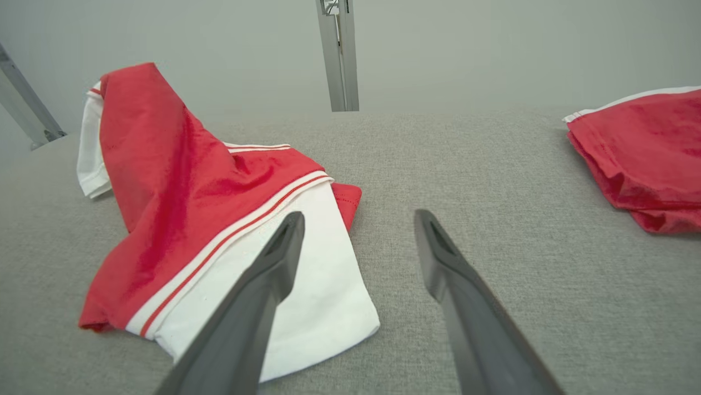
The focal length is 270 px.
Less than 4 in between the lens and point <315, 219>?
no
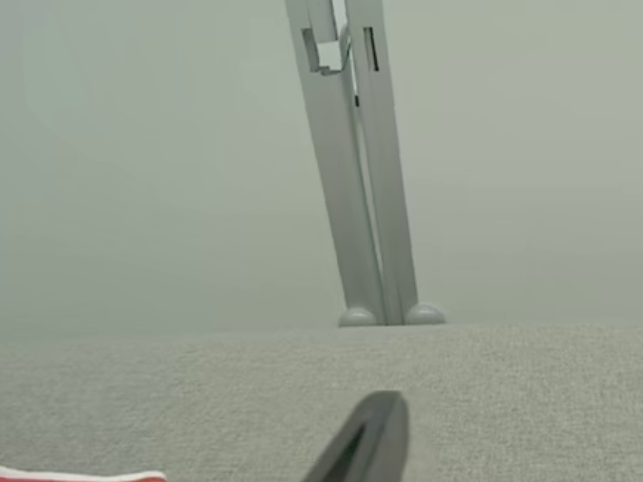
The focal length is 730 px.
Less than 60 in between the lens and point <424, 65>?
yes
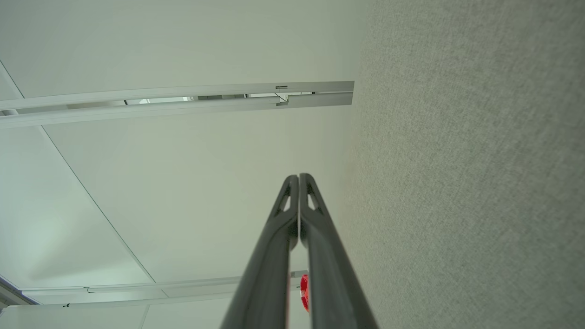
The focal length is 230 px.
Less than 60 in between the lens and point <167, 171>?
yes
